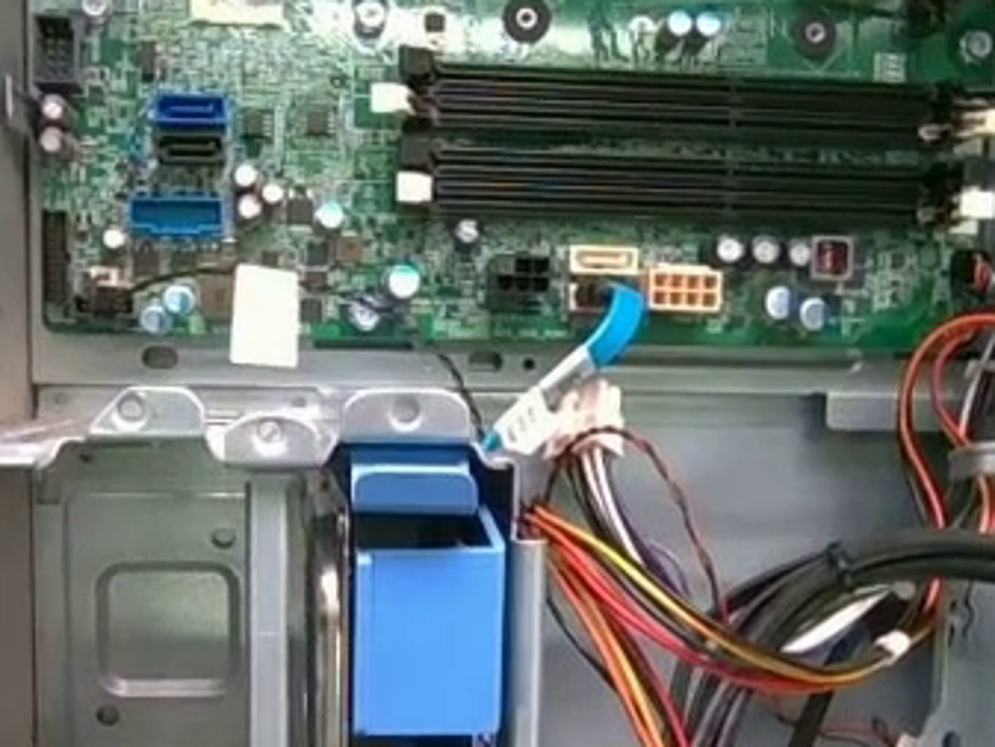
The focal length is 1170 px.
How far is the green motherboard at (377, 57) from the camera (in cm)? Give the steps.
Actual size: about 24.7 cm
Endpoints: (34, 54), (993, 63)
Size in pixels = sqrt((993 - 34)^2 + (63 - 54)^2) = 959 px
Distance = focal length * actual size / size in pixels = 1170 * 24.7 / 959 = 30.1 cm
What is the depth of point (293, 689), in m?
0.172
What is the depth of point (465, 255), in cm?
29.8
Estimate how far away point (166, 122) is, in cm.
28.5
